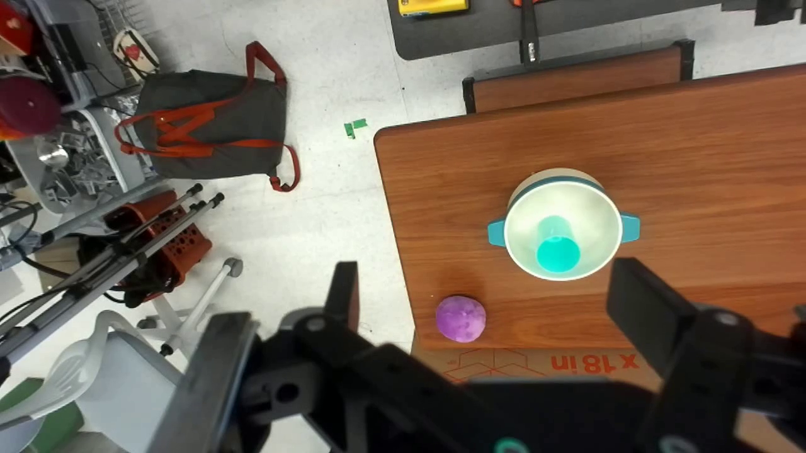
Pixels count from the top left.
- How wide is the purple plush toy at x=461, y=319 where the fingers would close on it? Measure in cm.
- 6.8 cm
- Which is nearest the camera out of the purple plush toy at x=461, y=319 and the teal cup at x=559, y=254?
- the teal cup
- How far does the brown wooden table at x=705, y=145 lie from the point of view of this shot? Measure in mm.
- 502 mm
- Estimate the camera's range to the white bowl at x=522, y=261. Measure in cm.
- 55.1 cm
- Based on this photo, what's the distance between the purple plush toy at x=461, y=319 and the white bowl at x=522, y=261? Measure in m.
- 0.124 m
